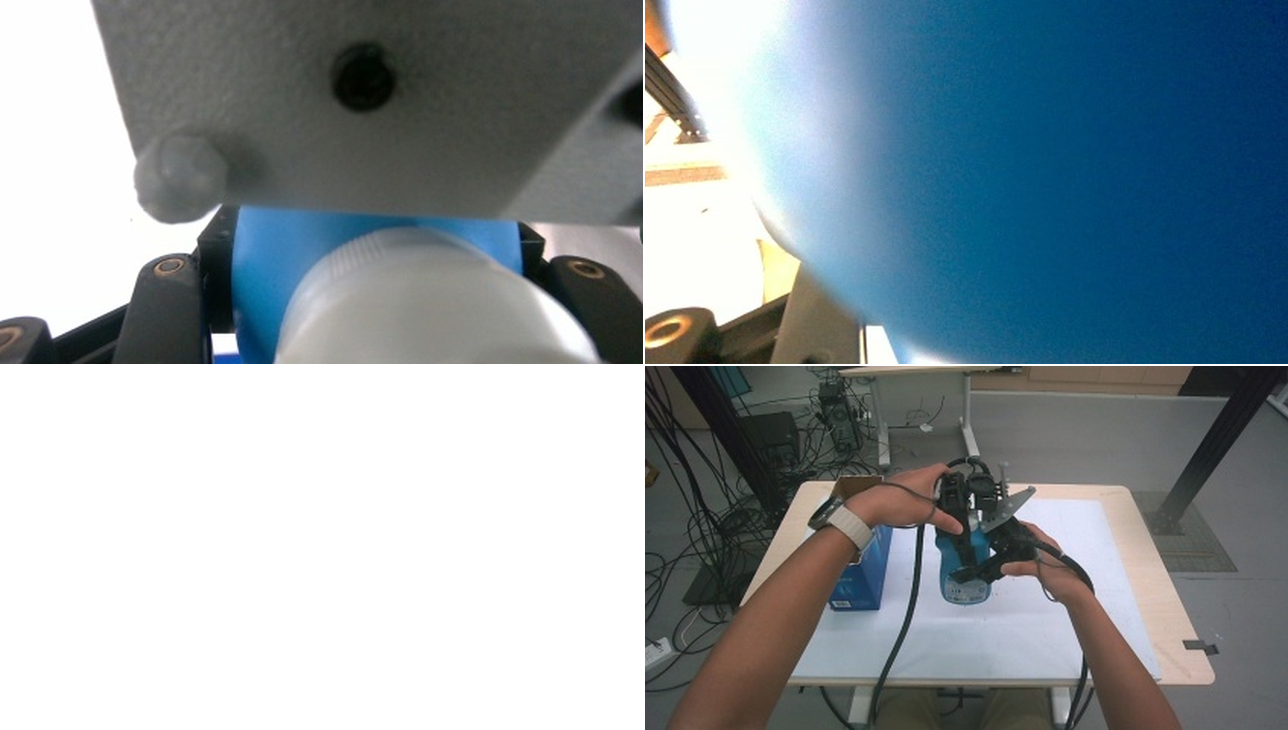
1. Estimate depth: the surface at (1162, 85). I need it in m. No need to be exact.
approx. 0.04 m
2. What's the z-distance of the surface at (1167, 57) from the camera, in m? No need to be exact.
approx. 0.04 m
3. Compute the depth of the surface at (1208, 158) in camera coordinates. I need it in m. No need to be exact.
approx. 0.04 m
4. Checking: how far is the surface at (875, 123) from my camera right now, in m? No need to be exact.
approx. 0.05 m
5. Checking: how far is the surface at (1159, 208) from my camera right now, in m? No need to be exact.
approx. 0.05 m
